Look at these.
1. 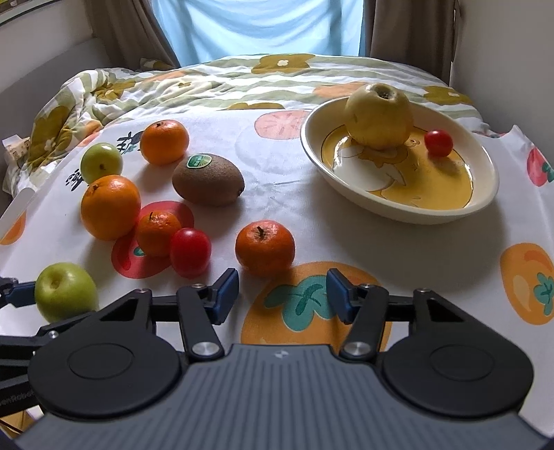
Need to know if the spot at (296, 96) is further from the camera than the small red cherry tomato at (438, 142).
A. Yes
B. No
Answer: A
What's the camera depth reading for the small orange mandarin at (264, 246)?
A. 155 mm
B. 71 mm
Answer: A
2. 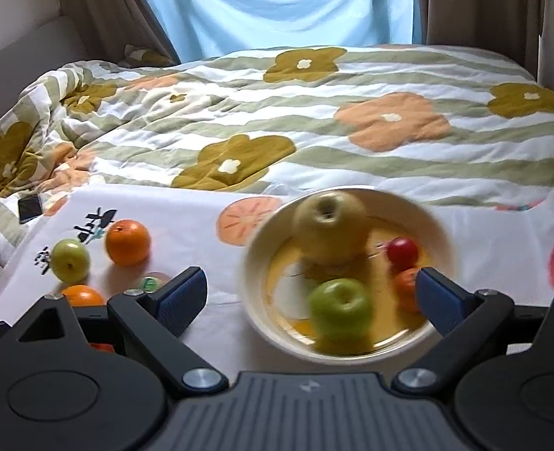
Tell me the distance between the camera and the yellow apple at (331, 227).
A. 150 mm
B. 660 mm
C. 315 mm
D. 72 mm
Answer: C
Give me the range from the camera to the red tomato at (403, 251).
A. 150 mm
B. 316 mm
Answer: B
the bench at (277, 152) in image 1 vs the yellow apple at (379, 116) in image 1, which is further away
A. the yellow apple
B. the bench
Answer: B
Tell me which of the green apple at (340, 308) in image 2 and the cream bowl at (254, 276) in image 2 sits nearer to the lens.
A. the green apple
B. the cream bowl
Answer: A
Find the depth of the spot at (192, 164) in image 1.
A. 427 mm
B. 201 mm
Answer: B
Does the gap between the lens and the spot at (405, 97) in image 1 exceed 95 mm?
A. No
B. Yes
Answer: B
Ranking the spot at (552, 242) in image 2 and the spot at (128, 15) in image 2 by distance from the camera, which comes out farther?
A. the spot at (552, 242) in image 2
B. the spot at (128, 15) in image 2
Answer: B
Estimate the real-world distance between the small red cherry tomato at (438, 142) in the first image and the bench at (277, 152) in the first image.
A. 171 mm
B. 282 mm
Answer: A
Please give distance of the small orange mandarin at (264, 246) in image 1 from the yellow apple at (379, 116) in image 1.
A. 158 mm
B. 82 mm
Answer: A
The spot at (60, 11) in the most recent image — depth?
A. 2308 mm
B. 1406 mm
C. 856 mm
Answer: B
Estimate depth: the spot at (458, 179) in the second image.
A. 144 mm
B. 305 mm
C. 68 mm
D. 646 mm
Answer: D
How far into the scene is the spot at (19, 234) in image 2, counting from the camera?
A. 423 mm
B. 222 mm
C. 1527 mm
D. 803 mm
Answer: D
